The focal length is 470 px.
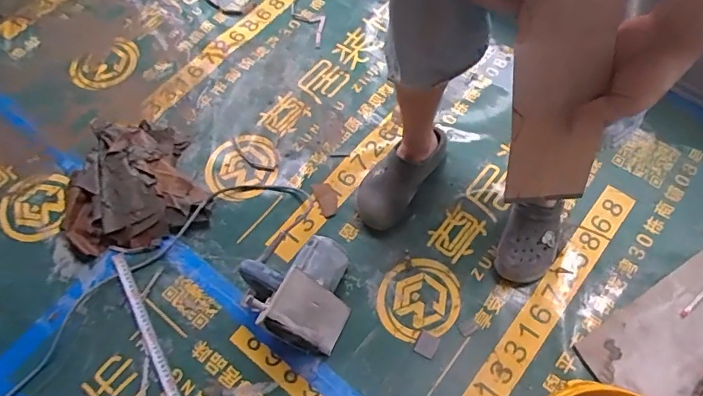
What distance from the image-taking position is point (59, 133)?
117.4 centimetres

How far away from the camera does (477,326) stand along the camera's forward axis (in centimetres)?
85.7

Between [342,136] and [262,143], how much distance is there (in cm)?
18.5

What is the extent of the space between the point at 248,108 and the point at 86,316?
1.818ft

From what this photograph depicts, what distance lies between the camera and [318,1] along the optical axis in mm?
1290

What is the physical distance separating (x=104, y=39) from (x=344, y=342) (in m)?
0.994

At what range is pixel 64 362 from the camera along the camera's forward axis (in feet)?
3.046

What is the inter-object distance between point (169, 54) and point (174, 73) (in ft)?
0.213

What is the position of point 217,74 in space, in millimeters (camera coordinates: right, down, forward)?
(-317, -295, 1209)

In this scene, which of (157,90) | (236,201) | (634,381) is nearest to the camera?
(634,381)

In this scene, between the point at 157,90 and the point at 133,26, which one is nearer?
the point at 157,90

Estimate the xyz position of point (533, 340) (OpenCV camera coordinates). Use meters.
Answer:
(0.344, 0.267, 0.835)

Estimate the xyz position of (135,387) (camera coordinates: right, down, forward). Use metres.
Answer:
(-0.390, 0.349, 0.884)

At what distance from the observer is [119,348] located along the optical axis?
0.922m

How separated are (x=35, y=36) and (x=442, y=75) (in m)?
1.118

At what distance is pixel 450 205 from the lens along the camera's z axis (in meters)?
0.981

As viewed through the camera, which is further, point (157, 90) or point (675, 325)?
point (157, 90)

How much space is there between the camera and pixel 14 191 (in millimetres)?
1099

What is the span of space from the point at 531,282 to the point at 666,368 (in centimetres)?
27.6

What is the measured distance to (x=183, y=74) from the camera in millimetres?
1207

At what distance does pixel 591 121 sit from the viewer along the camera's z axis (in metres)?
0.458

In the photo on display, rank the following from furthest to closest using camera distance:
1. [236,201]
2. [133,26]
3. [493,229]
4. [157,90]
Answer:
1. [133,26]
2. [157,90]
3. [236,201]
4. [493,229]

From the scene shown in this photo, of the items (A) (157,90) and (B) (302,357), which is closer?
(B) (302,357)
